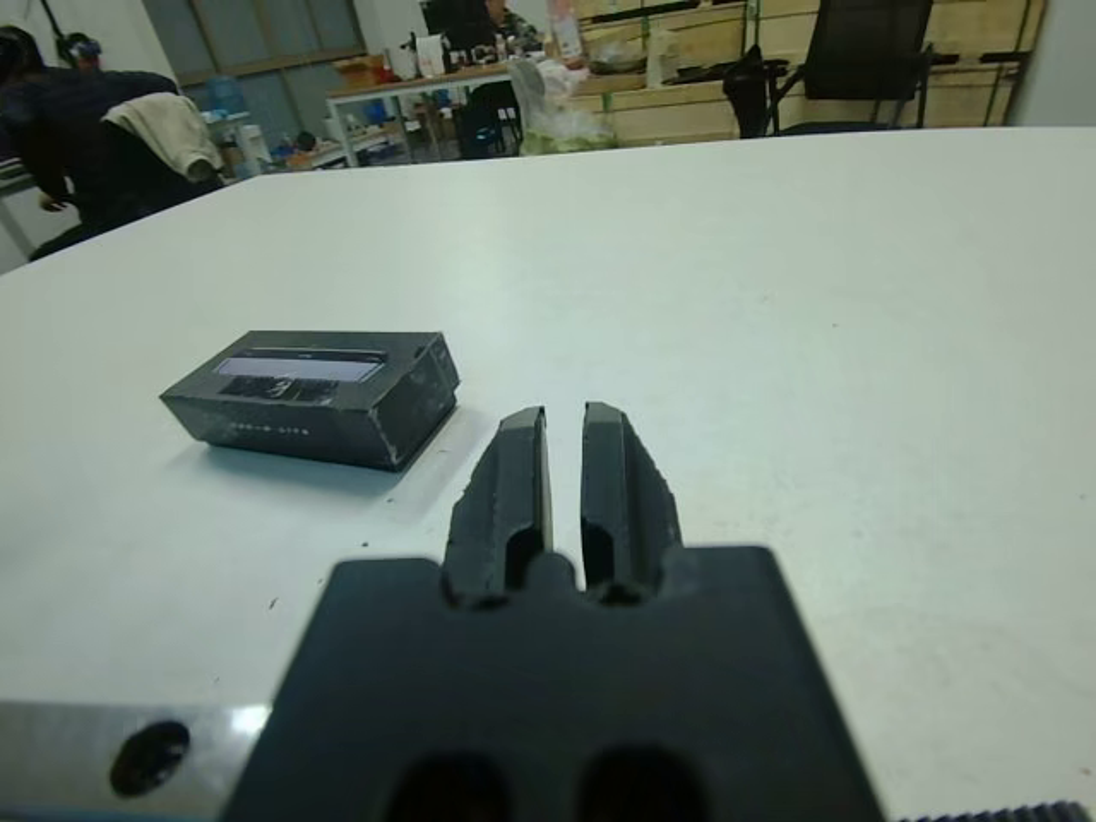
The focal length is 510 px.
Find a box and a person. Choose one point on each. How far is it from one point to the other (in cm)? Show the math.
Box: pixel (315, 396), depth ≈ 19.5 cm
Person: pixel (67, 122), depth ≈ 145.2 cm
Offset in the image plane ≈ 168.5 cm
Depth offset = 145.2 - 19.5 = 125.7 cm
Straight-line distance = sqrt(offset in the image plane^2 + depth offset^2) = sqrt(168.5^2 + 125.7^2) = 210.2 cm
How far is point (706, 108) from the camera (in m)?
2.175
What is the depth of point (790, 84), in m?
1.949
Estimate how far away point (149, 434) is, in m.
0.248
